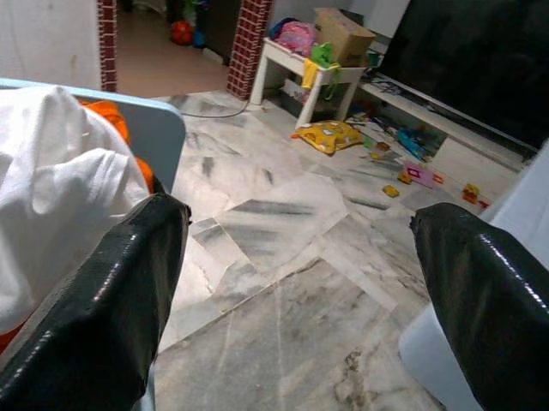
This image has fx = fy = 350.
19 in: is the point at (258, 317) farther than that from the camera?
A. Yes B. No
A
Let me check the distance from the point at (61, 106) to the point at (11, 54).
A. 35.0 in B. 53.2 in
B
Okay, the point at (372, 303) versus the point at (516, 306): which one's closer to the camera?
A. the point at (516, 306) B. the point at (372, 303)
A
